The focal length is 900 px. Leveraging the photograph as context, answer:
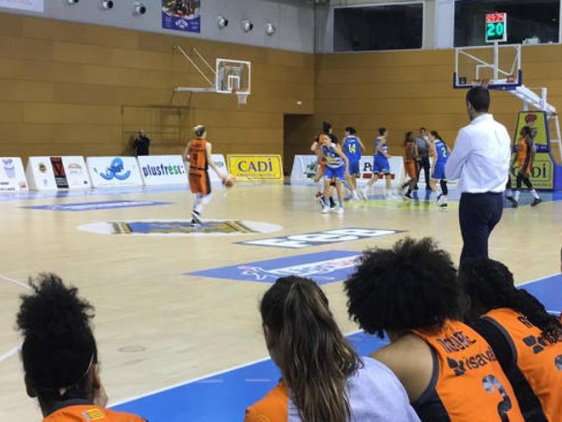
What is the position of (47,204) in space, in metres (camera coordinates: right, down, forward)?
(-4.99, -0.15, 19.46)

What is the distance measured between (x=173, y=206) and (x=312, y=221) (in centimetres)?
416

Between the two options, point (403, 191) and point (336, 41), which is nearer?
point (403, 191)

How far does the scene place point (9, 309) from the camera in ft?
26.2

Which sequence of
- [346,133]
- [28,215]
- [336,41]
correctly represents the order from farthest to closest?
[336,41] > [346,133] > [28,215]

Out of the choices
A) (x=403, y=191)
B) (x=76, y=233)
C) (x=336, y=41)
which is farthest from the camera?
(x=336, y=41)

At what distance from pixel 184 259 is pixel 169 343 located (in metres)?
4.51

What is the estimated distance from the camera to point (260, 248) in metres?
12.1

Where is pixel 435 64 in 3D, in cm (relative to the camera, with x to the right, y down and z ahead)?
(565, -536, 3277)

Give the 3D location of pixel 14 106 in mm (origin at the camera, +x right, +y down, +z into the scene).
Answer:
(-7599, -2984, 25994)

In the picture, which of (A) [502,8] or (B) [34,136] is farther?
(A) [502,8]

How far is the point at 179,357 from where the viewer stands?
6236 mm

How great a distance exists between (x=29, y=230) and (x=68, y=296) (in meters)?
12.2

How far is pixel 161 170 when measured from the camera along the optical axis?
28.1 meters

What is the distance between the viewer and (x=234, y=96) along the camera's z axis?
1288 inches

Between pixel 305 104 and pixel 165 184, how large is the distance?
387 inches

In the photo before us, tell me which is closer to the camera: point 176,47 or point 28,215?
point 28,215

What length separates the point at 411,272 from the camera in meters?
2.79

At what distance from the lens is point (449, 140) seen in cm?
3269

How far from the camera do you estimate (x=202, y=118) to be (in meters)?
31.3

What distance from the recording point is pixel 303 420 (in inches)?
92.4

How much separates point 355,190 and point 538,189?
21.6 feet

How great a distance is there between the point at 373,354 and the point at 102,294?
6.25m
